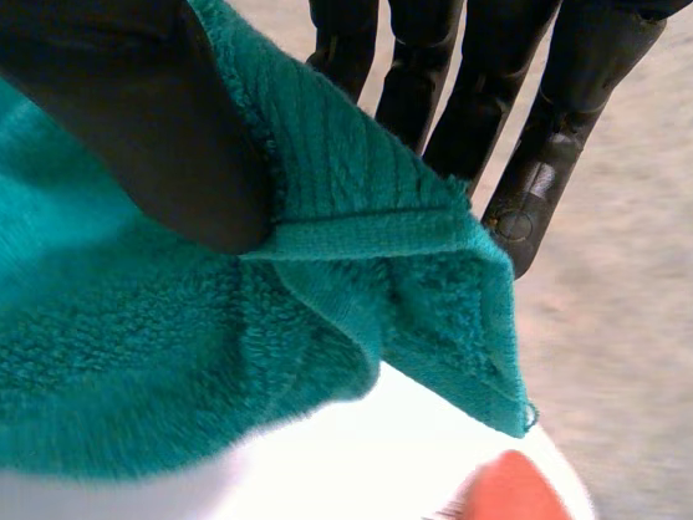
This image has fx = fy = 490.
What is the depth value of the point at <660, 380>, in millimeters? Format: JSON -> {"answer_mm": 582}
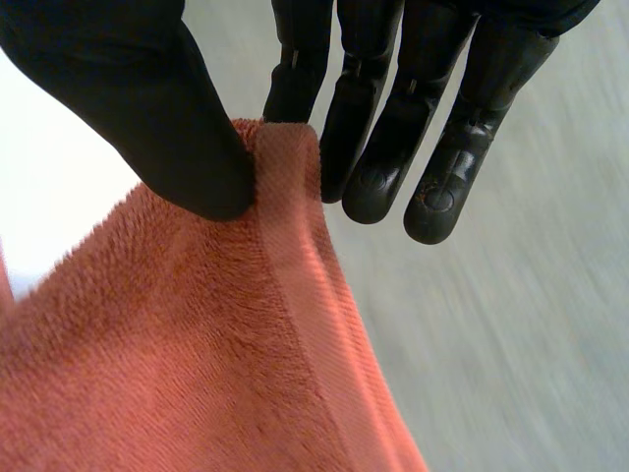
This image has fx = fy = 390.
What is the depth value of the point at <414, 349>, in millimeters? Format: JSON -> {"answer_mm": 554}
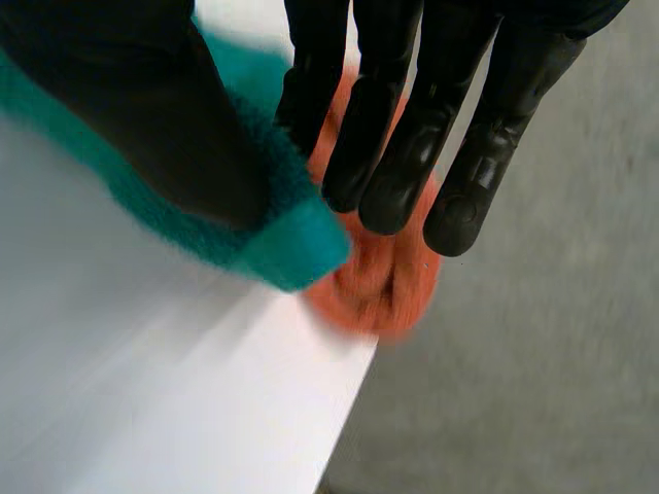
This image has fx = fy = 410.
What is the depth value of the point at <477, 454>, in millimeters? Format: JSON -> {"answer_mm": 896}
